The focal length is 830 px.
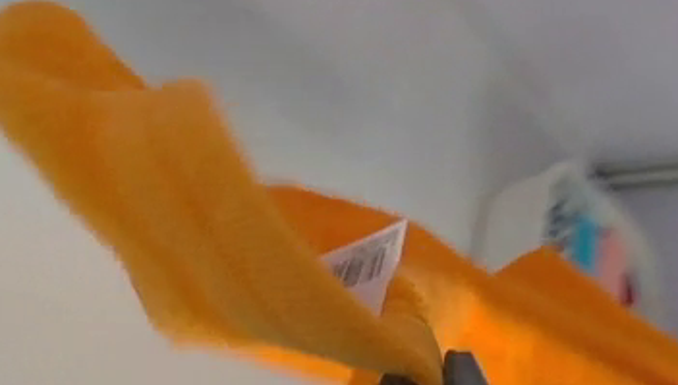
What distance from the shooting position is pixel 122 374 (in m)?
0.45

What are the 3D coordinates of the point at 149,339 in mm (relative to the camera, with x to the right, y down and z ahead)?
(-102, 82, 468)

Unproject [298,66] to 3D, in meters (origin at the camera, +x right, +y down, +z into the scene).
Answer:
(-0.025, -0.085, 0.589)

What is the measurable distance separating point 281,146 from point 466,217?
0.26 metres

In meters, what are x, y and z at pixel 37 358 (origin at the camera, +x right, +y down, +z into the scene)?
(-0.143, 0.081, 0.413)

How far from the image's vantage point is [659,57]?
804 millimetres

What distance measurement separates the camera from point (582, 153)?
102.1 centimetres

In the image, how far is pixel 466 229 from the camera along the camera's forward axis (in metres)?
0.77

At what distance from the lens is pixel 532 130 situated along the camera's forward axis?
0.90 m

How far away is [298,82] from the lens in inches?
23.14

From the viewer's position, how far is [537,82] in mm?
896

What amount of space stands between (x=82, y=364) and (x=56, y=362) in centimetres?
1.5

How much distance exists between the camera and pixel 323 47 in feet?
2.02

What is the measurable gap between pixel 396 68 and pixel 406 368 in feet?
1.89

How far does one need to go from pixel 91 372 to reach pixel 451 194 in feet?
1.30

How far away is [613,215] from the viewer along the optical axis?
884 mm
